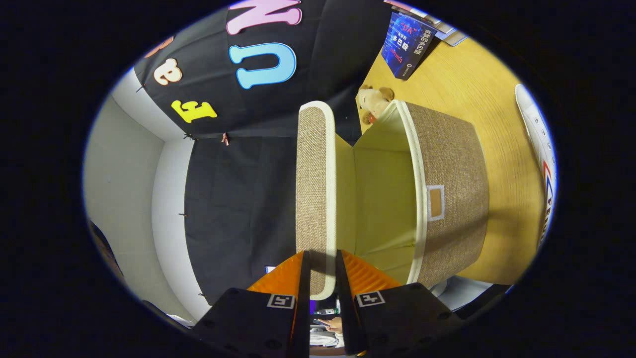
Question: Quick one: depth of point (263, 131)? Give it in mm. Roughly is fine.
Answer: Approx. 1017 mm

Question: farther from camera: point (260, 109) or point (276, 149)?
Answer: Point (276, 149)

Question: Point (274, 279) and point (283, 108): which is further from the camera?
Answer: Point (283, 108)

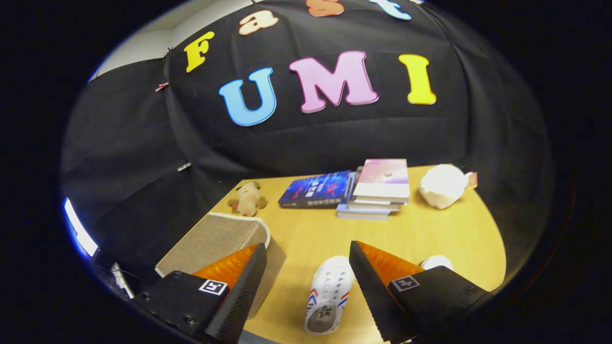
Question: Quick one: depth of point (381, 253)? Give it in mm. Roughly is fine.
Answer: Approx. 107 mm

Question: farther from camera: point (421, 270) or point (392, 167)?
Answer: Point (392, 167)

Question: Point (367, 175) and point (333, 91): which is further from the camera?
Answer: Point (333, 91)

